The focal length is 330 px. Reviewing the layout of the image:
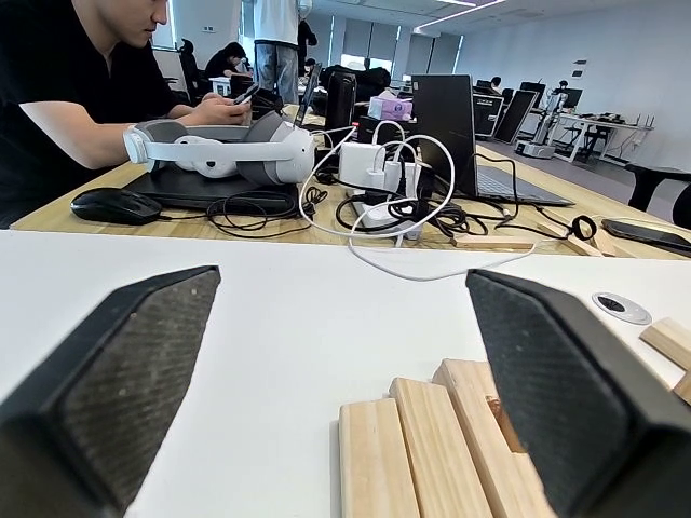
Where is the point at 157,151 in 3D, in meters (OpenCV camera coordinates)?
(-0.266, -0.166, 0.471)

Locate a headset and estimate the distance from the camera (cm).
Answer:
[216,151], 48.1 cm

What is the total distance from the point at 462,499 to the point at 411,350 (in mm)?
122

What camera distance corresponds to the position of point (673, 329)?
12.29 inches

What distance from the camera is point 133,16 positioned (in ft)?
2.233

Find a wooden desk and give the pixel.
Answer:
[64,216]

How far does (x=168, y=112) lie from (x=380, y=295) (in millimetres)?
928

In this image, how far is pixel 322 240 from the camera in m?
0.447

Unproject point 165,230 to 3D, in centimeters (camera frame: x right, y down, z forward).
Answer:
(-22.6, -4.7, 41.8)

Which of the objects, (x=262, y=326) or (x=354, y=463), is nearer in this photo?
(x=354, y=463)

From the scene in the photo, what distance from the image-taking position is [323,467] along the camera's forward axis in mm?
185

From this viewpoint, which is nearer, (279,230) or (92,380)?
(92,380)

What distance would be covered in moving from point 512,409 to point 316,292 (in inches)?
10.38

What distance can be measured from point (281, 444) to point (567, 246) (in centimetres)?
54.8

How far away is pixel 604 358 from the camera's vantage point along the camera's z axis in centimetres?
5.1

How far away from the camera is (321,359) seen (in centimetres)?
25.3

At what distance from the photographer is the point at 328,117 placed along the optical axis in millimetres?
1033

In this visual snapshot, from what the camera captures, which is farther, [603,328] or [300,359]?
[300,359]

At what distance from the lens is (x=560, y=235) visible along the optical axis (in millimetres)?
554
